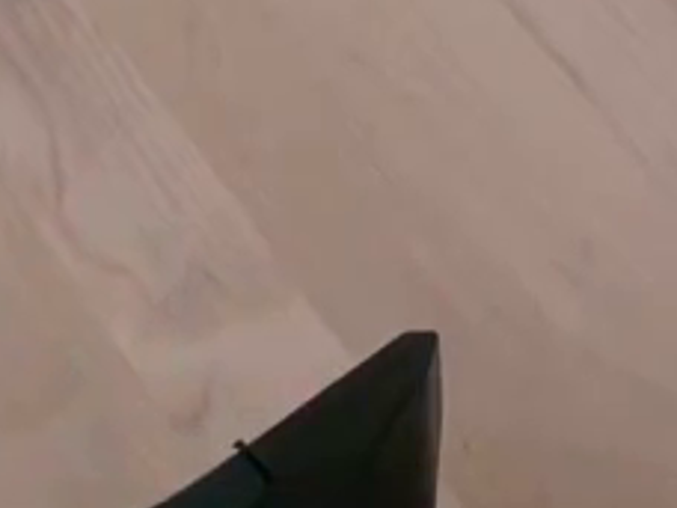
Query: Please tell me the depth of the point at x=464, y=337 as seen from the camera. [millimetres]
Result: 253 millimetres
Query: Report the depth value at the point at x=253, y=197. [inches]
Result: 10.7 inches
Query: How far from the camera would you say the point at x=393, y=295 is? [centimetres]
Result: 25.8 centimetres
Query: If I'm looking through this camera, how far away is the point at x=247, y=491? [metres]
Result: 0.071 metres
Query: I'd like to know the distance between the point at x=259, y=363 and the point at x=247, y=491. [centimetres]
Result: 19.1 centimetres
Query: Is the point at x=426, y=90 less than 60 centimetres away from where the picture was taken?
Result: yes
